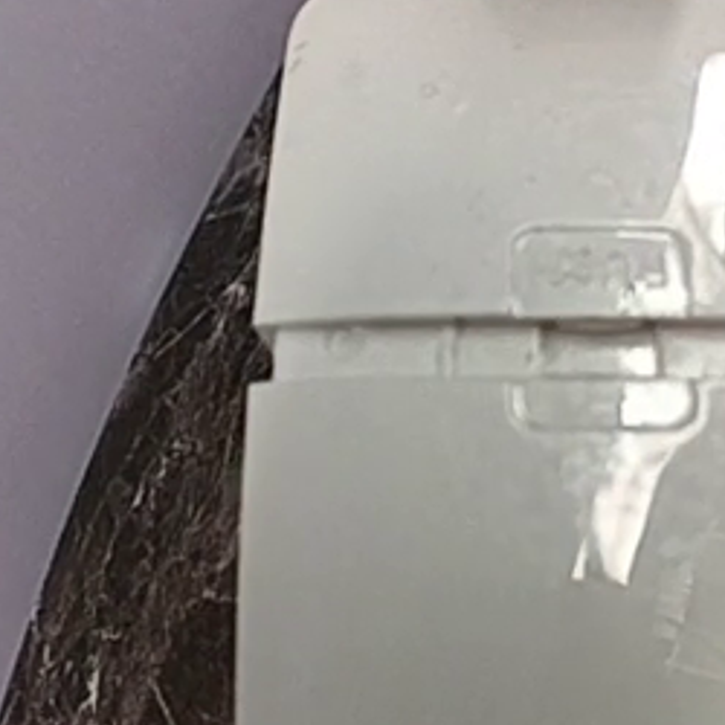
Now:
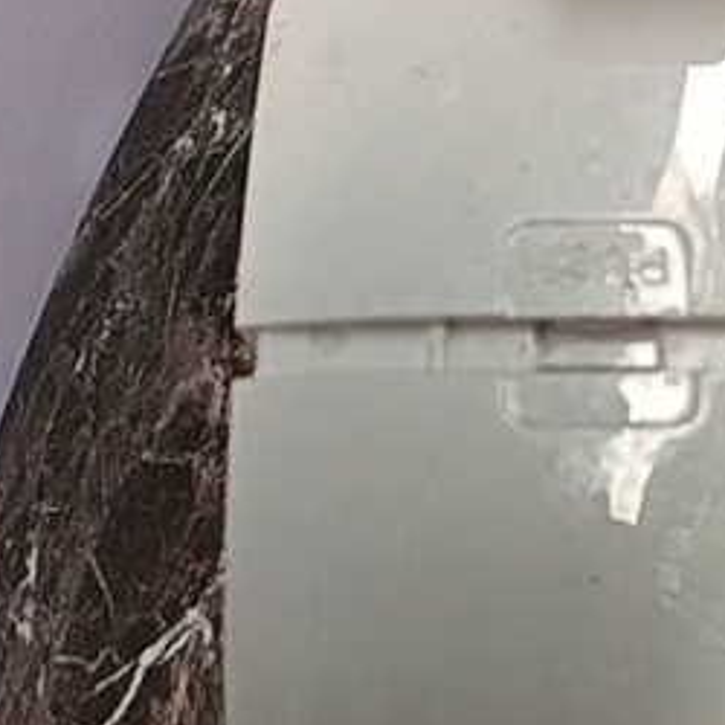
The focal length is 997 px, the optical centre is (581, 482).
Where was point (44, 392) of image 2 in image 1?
[102, 523]
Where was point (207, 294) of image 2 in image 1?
hidden
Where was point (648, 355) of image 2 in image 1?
moved
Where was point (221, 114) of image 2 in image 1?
hidden
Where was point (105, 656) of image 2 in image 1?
out of view
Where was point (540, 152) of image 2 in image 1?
moved
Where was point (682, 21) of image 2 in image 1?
moved
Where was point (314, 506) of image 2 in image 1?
moved
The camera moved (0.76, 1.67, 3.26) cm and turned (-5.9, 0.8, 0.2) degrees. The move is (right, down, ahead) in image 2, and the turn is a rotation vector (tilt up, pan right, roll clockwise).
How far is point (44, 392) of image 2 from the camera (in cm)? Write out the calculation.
Match in image 1: (102, 523)
Lens distortion: too large to triangulate
Depth by eye ~ 42.6 cm
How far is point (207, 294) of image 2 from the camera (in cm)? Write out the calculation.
Match in image 1: hidden, so can't triangulate
Depth by eye ~ 37.7 cm
